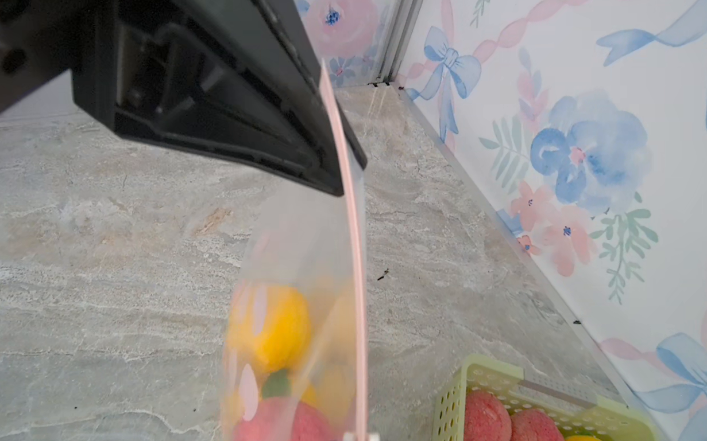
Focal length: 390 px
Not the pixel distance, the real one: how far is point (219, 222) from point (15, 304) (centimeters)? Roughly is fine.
20
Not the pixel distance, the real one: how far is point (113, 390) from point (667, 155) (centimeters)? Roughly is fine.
62
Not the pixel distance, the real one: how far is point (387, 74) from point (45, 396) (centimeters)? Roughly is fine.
69
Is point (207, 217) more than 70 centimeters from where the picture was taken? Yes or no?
no
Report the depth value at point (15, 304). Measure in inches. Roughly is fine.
15
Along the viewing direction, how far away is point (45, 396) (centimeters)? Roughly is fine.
34
